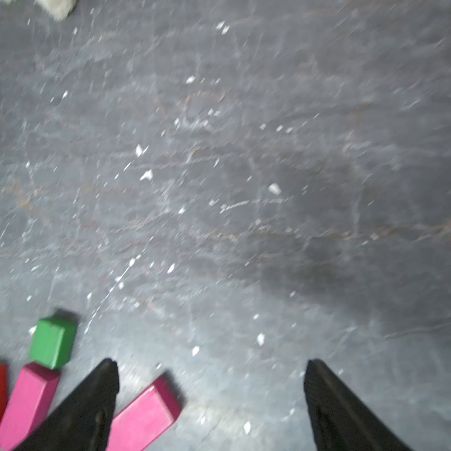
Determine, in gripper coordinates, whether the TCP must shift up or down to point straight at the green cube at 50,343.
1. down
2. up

1

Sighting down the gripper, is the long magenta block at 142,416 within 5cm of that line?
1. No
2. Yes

1

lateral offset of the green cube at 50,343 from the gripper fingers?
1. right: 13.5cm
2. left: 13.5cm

2

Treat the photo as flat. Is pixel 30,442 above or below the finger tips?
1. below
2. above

1

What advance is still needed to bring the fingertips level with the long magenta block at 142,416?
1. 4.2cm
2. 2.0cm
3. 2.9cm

1

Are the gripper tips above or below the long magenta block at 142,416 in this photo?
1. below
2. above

2

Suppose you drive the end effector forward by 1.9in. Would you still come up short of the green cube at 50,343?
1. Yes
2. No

1

